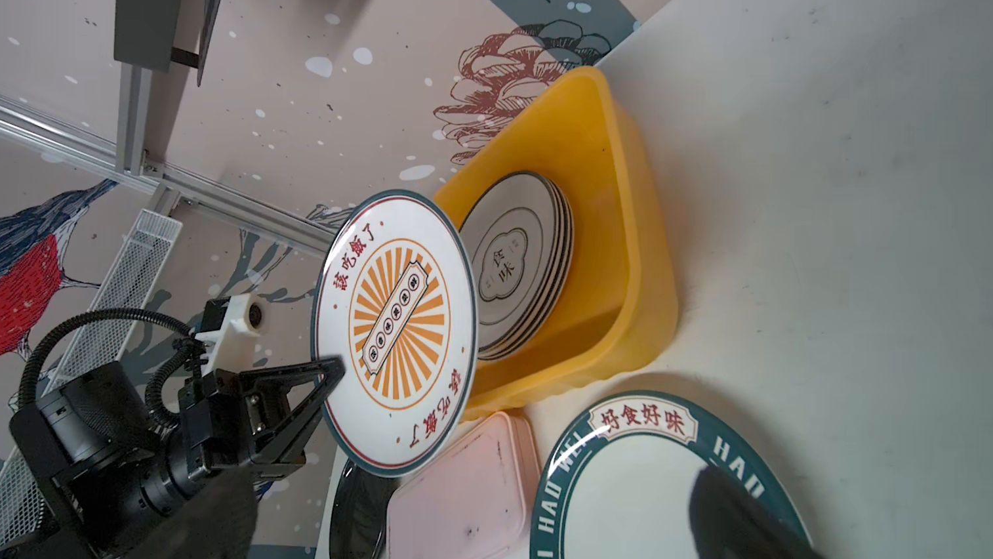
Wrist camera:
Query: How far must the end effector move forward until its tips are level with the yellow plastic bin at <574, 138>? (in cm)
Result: 36.0 centimetres.
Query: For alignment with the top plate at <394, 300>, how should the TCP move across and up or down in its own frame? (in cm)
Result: 5.4 centimetres left, 9.7 centimetres down.
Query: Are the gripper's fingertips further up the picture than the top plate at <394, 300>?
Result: No.
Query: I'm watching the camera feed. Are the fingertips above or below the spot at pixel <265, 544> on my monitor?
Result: Above.
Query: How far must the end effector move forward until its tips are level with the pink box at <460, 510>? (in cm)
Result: 17.0 centimetres.
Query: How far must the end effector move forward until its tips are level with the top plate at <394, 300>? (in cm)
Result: 20.7 centimetres.
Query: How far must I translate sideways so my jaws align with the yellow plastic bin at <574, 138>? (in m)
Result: 0.103 metres right.
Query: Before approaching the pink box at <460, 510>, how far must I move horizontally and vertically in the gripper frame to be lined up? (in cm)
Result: 0.8 centimetres left, 26.9 centimetres down.
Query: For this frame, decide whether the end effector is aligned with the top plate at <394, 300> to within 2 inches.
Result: No.
